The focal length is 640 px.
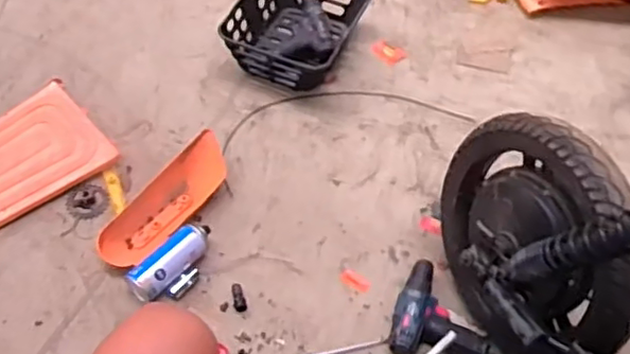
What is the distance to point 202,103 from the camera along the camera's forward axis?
4.863 feet

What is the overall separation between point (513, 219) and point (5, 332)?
34.46 inches

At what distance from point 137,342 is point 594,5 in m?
1.58

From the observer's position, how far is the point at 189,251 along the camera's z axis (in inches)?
46.00

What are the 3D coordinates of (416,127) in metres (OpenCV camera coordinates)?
(0.216, -0.105, 1.486)

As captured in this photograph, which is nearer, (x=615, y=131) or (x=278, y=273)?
(x=278, y=273)

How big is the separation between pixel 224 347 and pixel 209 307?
0.314 feet

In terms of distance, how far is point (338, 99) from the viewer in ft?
5.08

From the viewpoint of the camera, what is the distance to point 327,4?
5.543 feet

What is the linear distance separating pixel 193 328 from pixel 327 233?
2.354ft

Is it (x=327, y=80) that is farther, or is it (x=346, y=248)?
(x=327, y=80)

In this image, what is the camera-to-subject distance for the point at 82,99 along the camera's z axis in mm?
1448

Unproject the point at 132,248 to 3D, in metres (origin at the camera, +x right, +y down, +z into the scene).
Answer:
(-0.356, 0.139, 1.203)

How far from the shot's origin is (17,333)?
1.07 meters

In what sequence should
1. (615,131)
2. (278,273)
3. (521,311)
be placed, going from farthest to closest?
(615,131)
(278,273)
(521,311)

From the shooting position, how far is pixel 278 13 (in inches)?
65.69

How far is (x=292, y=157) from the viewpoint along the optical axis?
4.641 feet

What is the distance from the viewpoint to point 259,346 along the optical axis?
111.9 cm

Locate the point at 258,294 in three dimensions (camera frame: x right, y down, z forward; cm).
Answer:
(-10.8, 22.0, 118.1)

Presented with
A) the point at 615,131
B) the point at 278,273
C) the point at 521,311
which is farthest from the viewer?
the point at 615,131

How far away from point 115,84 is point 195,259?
544 mm

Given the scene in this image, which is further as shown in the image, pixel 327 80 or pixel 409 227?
pixel 327 80

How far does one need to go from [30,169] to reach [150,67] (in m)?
0.39
